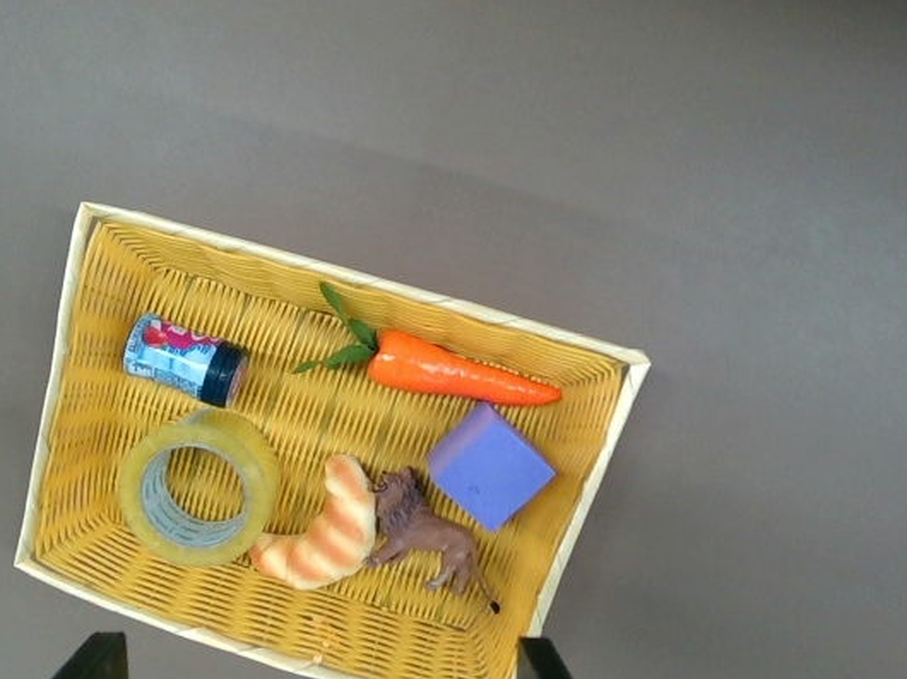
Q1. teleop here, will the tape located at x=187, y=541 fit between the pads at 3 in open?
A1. No

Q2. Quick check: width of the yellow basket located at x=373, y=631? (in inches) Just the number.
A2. 15.1

